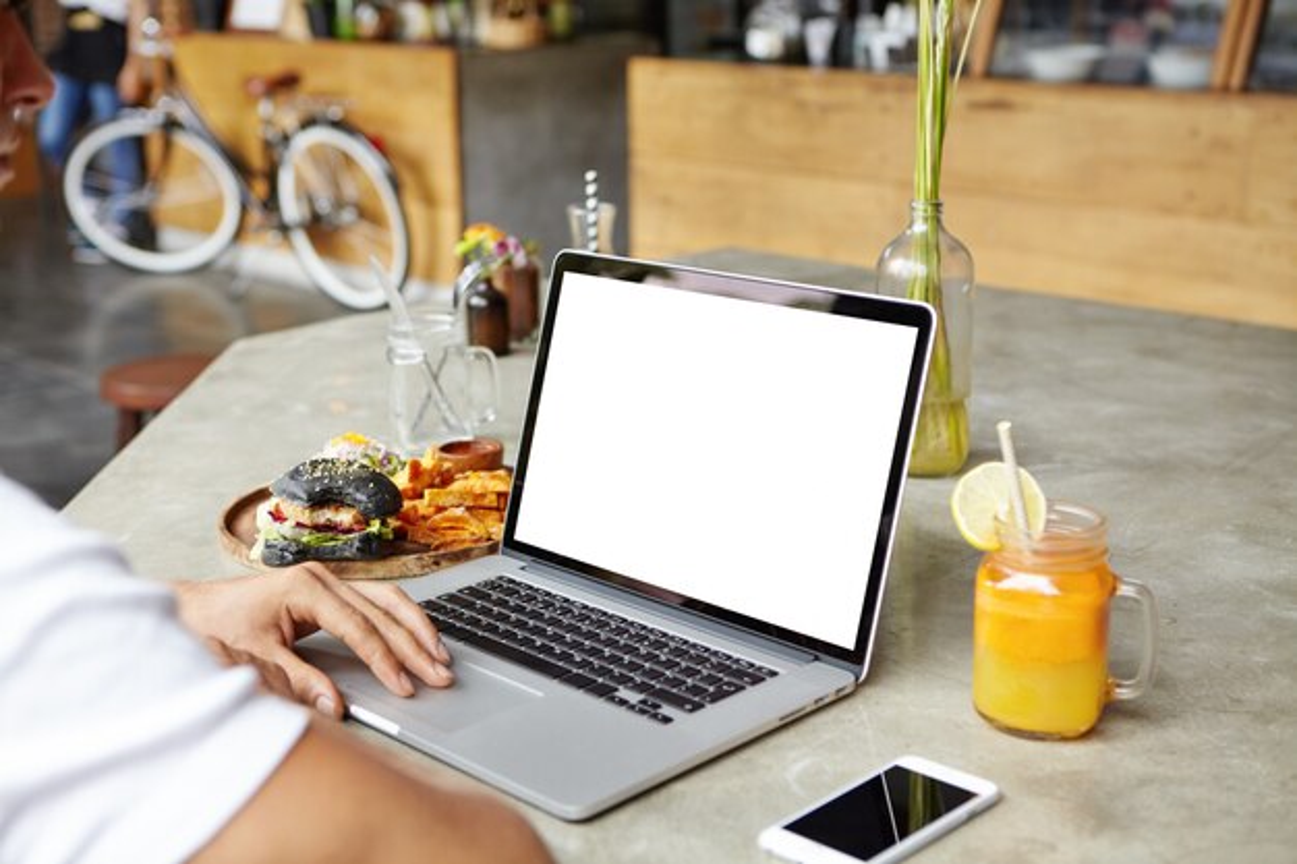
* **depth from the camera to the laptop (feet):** 6
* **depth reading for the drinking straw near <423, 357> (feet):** 7
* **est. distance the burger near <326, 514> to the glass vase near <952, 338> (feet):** 2
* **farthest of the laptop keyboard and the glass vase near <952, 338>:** glass vase
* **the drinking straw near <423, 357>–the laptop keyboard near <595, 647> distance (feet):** 2
